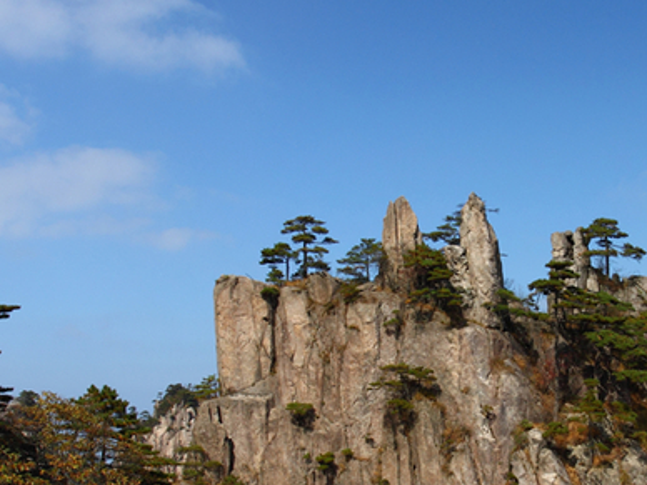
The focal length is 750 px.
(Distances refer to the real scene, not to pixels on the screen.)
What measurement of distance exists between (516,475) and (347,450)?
1067 cm

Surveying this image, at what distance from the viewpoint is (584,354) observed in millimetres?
44332

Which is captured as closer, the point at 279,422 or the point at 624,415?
the point at 624,415

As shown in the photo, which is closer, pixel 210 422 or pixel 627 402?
pixel 627 402

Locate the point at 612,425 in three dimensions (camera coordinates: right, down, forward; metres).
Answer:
(16.11, 10.37, 39.68)

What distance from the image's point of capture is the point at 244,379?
5146 cm

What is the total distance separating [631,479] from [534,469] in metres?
5.28

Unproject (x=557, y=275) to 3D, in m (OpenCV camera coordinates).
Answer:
(14.12, 2.05, 43.90)

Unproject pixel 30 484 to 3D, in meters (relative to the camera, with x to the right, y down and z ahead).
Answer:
(-9.51, 8.21, 27.66)

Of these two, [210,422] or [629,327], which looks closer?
[629,327]

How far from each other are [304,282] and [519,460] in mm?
18898

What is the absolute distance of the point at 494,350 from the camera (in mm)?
43174

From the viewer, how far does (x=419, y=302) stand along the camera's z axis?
4578 cm

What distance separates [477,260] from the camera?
45837 mm

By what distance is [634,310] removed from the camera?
4510cm

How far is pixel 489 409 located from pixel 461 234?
1192 cm

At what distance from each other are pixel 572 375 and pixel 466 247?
10395mm

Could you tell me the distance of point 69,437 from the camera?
30.2 m

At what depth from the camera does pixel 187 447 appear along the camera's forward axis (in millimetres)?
48300

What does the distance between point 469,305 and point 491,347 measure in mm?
3048

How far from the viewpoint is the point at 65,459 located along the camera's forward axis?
29141 millimetres
